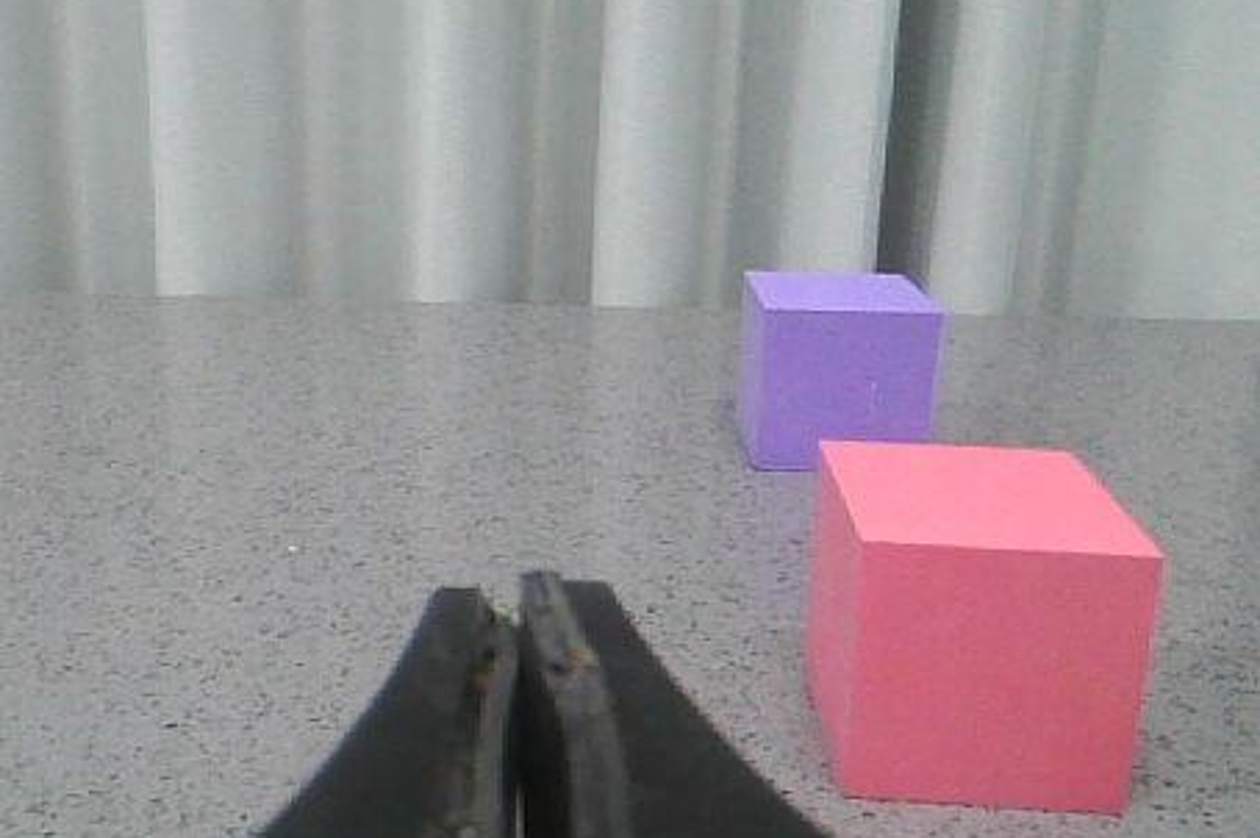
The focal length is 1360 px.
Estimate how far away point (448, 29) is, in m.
0.68
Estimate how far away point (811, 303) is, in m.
0.47
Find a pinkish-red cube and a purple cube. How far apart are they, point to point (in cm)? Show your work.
Pinkish-red cube: at (983, 609), depth: about 28.0 cm
Purple cube: at (839, 351), depth: about 47.1 cm
Gap in the image plane: about 5.7 cm
Depth gap = 47.1 - 28.0 = 19.1 cm
Distance = sqrt(gap in the image plane^2 + depth gap^2) = sqrt(5.7^2 + 19.1^2) = 19.9 cm
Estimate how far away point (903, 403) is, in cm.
47.6
